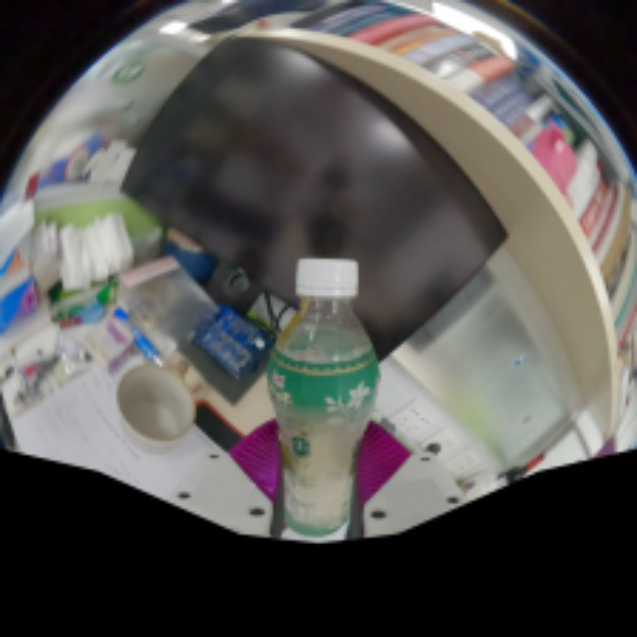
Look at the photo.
If I'm looking through this camera, how far away is point (376, 300)?
36.8 cm.
Which one is more distant from the lens: point (430, 436) or point (228, 413)?
Point (430, 436).
From this vantage point, how far off is point (169, 319)?
31.7 cm.
